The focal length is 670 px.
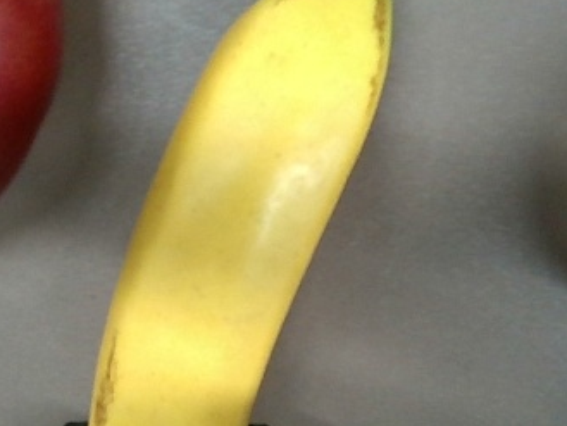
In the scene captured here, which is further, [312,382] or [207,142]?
[312,382]

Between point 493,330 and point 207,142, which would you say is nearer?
point 207,142

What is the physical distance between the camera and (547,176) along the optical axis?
0.166 meters

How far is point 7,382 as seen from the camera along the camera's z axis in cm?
16.9

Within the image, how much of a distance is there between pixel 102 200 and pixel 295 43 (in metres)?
0.065

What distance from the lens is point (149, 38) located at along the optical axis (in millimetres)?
157

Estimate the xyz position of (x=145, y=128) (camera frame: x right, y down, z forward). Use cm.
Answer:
(-3.4, -2.0, 16.0)

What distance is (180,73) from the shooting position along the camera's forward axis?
0.159 meters

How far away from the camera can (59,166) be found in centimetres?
16.1

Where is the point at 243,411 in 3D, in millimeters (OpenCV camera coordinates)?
(-8, 41, 137)

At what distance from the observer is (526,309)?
0.559ft

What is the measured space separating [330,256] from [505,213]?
0.043 meters

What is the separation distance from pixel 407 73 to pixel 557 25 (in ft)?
0.114

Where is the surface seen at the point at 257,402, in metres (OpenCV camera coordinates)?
(-0.007, 0.049, 0.172)

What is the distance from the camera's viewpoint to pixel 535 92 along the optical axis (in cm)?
16.2

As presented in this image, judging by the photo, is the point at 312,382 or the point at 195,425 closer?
the point at 195,425

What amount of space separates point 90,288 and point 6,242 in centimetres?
2.5

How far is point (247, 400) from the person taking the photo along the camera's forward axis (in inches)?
5.38

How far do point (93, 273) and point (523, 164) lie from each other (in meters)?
0.107

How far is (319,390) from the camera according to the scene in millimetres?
172

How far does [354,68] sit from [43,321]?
101 mm
